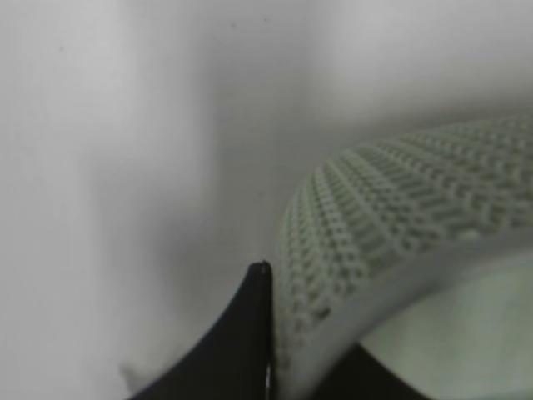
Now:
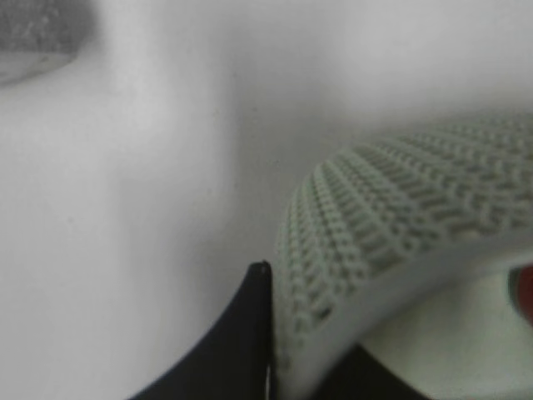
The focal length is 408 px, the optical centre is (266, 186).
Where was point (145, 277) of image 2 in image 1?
[142, 156]
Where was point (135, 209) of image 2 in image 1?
[130, 66]
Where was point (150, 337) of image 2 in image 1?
[146, 231]
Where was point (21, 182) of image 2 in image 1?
out of view
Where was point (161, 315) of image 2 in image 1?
[161, 205]
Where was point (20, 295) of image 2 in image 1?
out of view
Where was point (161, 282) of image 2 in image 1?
[160, 164]
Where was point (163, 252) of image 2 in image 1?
[164, 125]
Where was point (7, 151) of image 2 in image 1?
out of view
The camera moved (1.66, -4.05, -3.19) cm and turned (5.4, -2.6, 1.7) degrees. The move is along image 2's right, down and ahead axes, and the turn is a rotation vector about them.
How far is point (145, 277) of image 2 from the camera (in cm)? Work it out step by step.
In image 1: (142, 156)
Lens distortion: small
Corrected for the turn = (142, 156) rotated by (-5.4, 2.6, -1.7) degrees = (162, 198)
Shift in y = 198 - 277 = -79 px
Pixels from centre = 198 - 186 = 12 px
Depth = (focal length × move down - pixels from centre × move ahead) / shift = (408 × (-4.05) - 12 × (-3.19)) / (-79) = (-1652.4 - (-38.28)) / (-79) = -1614.12 / (-79) = 20.4 cm
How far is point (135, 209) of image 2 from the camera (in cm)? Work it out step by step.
In image 1: (130, 66)
Lens distortion: small
Corrected for the turn = (130, 66) rotated by (-5.4, 2.6, -1.7) degrees = (150, 112)
Shift in y = 112 - 209 = -97 px
Pixels from centre = 112 - 186 = -74 px
Depth = (focal length × move down - pixels from centre × move ahead) / shift = (408 × (-4.05) - (-74) × (-3.19)) / (-97) = (-1652.4 - 236.06) / (-97) = -1888.46 / (-97) = 19.5 cm
